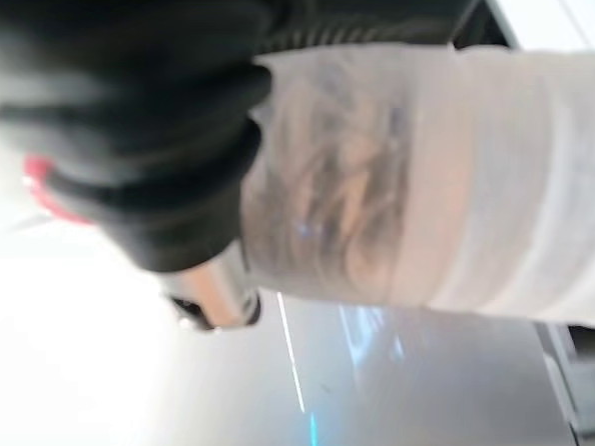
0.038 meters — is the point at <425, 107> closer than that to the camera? No.
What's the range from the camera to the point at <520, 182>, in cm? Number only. 8.1
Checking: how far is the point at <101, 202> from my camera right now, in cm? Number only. 6.3
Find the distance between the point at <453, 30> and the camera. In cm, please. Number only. 7.9
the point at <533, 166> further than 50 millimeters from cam Yes.
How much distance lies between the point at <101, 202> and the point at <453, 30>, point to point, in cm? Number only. 8.9
